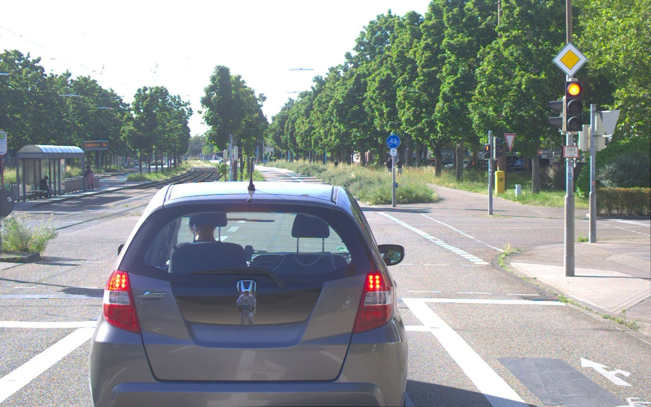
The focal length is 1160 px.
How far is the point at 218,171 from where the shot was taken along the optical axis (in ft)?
156

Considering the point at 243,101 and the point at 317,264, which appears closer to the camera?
the point at 317,264

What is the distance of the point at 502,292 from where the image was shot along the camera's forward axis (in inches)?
664

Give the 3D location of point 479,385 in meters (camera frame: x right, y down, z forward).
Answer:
(1.21, 1.43, 8.99)

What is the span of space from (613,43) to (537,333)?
45980mm

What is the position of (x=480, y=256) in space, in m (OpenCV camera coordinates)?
(3.24, 1.17, 24.02)

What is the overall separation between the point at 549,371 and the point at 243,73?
5820cm

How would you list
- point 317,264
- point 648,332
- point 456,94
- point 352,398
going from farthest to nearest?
point 456,94, point 648,332, point 317,264, point 352,398

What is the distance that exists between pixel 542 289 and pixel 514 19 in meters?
40.1

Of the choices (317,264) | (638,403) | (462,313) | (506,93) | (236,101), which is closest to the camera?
(317,264)

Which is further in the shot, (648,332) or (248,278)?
(648,332)

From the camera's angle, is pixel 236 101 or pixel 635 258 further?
pixel 236 101

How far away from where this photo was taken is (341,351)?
5.69 meters

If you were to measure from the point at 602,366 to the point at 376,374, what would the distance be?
15.9 ft

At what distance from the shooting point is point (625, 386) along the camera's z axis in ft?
29.6

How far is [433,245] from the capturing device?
27.6m

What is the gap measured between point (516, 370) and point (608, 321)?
13.6ft

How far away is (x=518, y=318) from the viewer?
13492mm

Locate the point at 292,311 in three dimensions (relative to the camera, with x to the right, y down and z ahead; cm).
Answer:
(-15, 55, 574)

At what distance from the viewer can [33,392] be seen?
8.39 metres

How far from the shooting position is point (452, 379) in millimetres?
9233

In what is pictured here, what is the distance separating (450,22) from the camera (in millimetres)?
77972

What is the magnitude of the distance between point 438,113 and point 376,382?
7097cm
